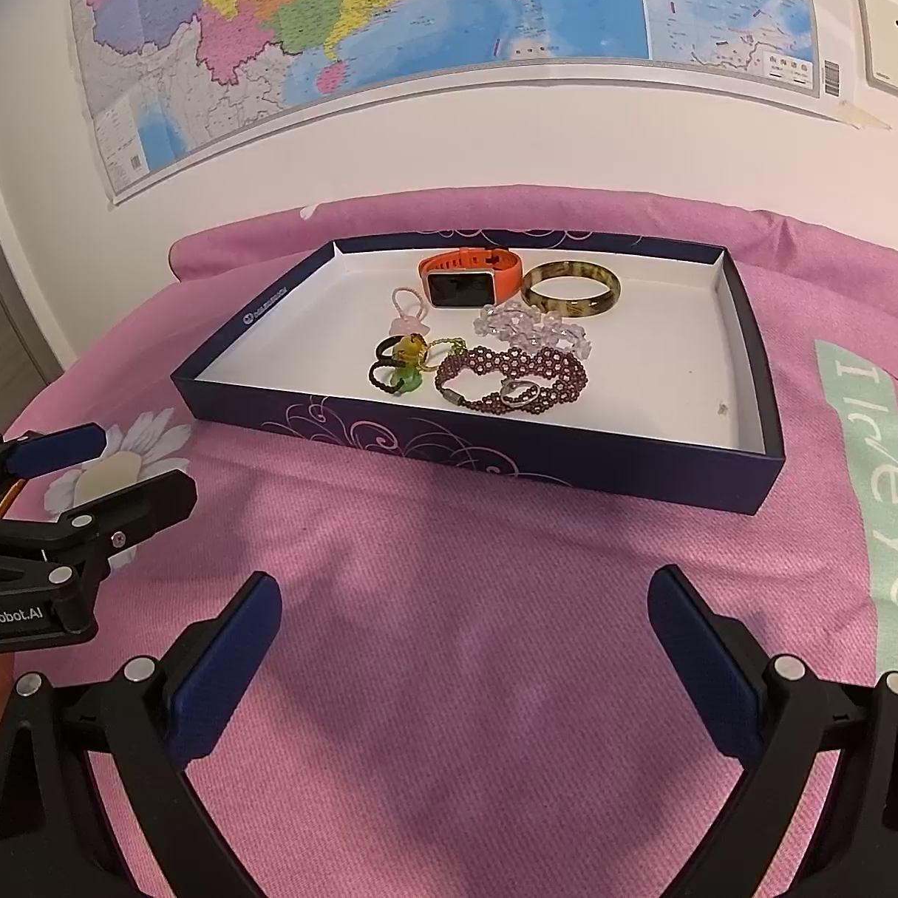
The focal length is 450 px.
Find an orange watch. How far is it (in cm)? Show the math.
Pixel: (469, 276)
Opposite edges: (420, 277), (522, 277)
Apparent size = 522 - 420 = 102 px
Physical size: about 6.2 cm
Depth = focal length * physical size / apparent size = 450 * 6.2 / 102 = 27.4 cm
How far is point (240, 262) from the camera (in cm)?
46.3
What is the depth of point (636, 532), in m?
0.148
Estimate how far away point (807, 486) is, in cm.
14.4
